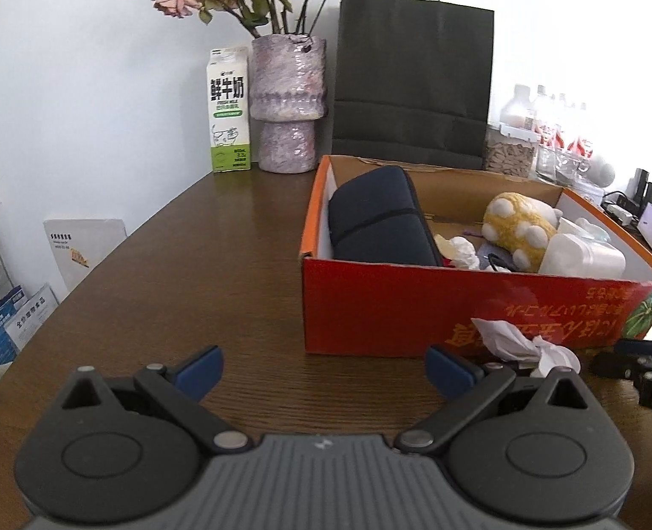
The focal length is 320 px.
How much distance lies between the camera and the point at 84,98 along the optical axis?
1.855 ft

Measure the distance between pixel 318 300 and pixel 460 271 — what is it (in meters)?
0.08

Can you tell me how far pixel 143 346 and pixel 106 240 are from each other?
2.637ft

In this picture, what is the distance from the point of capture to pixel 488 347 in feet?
0.55

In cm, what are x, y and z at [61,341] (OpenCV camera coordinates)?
(-21.4, 6.1, 18.4)

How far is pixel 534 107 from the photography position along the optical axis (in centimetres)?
48.0

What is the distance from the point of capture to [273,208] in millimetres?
403

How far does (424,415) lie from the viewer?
6.22 inches

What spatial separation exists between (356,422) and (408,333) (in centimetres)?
5.9

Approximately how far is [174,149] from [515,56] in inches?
30.30

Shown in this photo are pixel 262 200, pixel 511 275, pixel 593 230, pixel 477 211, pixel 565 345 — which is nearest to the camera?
pixel 511 275

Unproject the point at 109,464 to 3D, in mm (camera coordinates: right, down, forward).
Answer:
(-42, 39, 42)

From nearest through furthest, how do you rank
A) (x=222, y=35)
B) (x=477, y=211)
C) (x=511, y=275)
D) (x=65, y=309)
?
1. (x=511, y=275)
2. (x=65, y=309)
3. (x=477, y=211)
4. (x=222, y=35)

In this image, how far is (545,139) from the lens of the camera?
478 mm

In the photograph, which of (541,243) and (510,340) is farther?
(541,243)

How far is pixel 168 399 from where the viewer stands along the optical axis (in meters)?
0.07

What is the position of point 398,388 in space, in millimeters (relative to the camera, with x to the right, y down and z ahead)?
(43, 73, 175)

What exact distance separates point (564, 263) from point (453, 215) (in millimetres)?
186

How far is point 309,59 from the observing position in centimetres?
43.0

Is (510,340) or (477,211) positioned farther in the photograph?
(477,211)

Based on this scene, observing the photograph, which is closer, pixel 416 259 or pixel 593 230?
pixel 416 259

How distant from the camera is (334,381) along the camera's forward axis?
18.0 cm

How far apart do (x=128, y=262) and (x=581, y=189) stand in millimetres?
725
